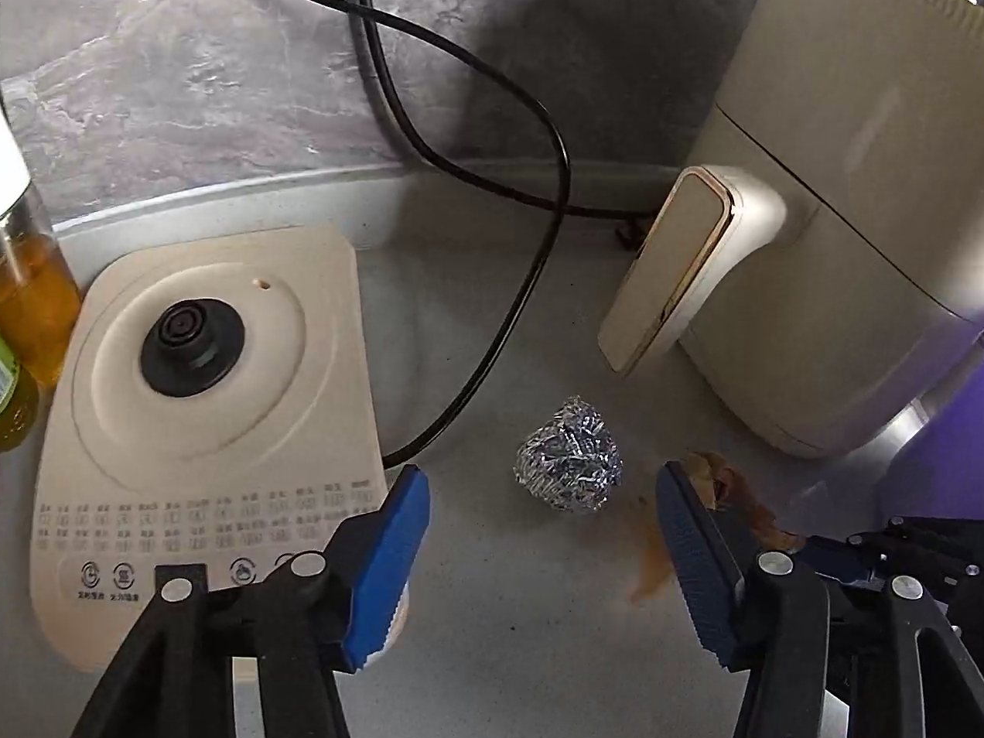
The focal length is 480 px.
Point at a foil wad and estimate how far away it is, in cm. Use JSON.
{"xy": [568, 462], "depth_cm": 18.0}
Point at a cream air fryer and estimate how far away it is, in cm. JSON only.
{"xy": [890, 158], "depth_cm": 13.9}
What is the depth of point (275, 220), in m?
0.237
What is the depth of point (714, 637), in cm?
7.0
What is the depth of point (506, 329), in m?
0.218
